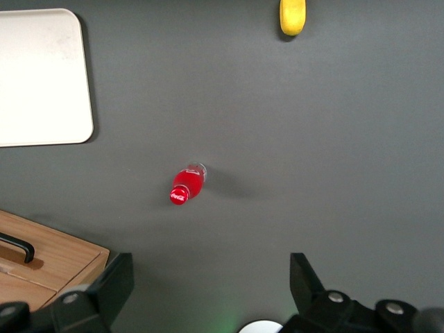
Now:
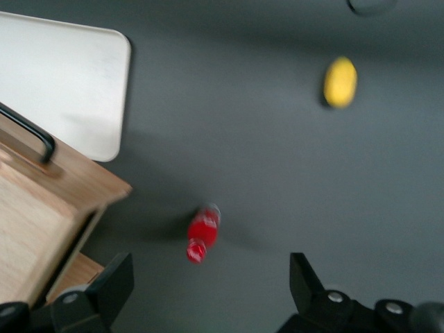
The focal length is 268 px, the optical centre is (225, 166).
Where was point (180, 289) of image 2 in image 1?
[184, 252]
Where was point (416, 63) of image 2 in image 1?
out of view
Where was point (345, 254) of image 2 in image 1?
[336, 183]
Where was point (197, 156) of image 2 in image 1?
[170, 116]
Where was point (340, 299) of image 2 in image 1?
on the gripper
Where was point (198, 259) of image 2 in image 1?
[182, 199]
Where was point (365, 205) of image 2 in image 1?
[346, 128]
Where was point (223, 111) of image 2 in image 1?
[185, 66]
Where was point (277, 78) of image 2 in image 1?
[231, 21]
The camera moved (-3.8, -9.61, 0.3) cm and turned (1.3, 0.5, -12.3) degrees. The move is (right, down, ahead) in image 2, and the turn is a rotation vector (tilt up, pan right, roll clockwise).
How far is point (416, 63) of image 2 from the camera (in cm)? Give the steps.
Match in image 1: out of view, so can't triangulate
Estimated depth ≈ 53.3 cm
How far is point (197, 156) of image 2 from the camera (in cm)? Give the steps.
Match in image 1: (170, 116)
Lens distortion: small
Corrected for the turn = (170, 116) rotated by (-1.3, -0.5, 12.3) degrees = (179, 111)
Shift in y = 111 - 156 = -45 px
Pixels from centre = 111 - 166 = -55 px
Depth = (focal length × move down - pixels from centre × move ahead) / shift = (268 × (-9.61) - (-55) × 0.3) / (-45) = (-2575.48 - (-16.5)) / (-45) = -2558.98 / (-45) = 56.9 cm
